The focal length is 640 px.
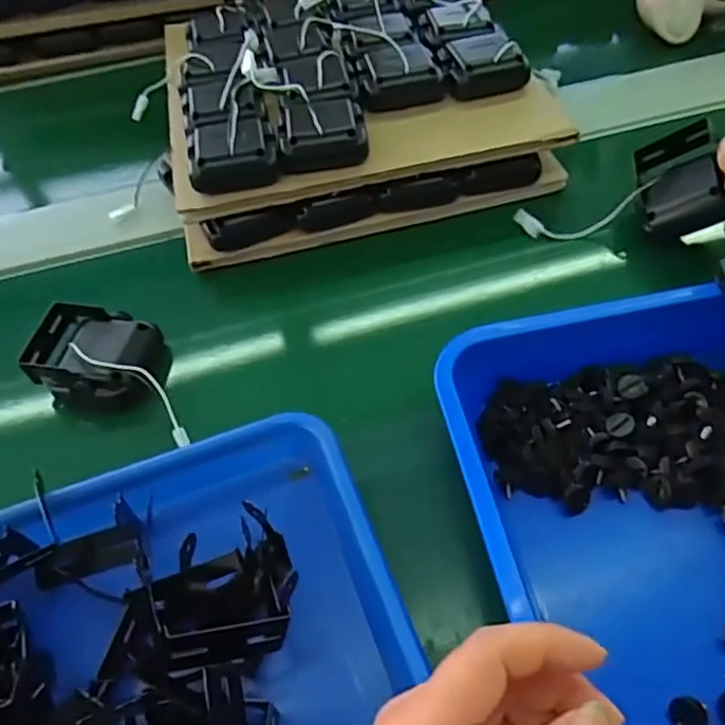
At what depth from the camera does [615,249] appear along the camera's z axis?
1.888 ft

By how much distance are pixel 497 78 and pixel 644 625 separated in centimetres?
45.2

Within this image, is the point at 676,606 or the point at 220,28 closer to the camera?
the point at 676,606

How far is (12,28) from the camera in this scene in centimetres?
76.9

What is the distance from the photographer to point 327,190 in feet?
1.74

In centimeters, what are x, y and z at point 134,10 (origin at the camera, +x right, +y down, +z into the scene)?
(-28.1, -43.5, 79.0)

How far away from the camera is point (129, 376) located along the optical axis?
17.73 inches

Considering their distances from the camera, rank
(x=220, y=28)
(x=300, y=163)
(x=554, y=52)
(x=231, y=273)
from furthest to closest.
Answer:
(x=554, y=52) → (x=220, y=28) → (x=231, y=273) → (x=300, y=163)

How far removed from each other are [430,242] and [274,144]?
16.8 centimetres

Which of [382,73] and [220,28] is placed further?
[220,28]

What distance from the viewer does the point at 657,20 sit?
0.71m

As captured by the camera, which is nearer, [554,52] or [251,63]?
[251,63]

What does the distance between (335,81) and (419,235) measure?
0.494ft

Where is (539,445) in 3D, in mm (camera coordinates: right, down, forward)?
(109, 51, 393)

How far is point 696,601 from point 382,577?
6.71 inches

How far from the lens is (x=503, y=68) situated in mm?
563

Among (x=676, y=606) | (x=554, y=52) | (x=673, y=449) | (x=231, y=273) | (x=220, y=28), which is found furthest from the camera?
(x=554, y=52)

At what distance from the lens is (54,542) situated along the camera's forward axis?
0.37 m

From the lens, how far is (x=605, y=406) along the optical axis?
41.3 centimetres

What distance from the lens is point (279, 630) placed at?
0.31 metres

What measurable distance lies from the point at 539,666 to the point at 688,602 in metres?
0.18

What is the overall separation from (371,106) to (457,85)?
77mm

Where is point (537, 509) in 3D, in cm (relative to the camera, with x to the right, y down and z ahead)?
(10.5, 8.9, 38.4)
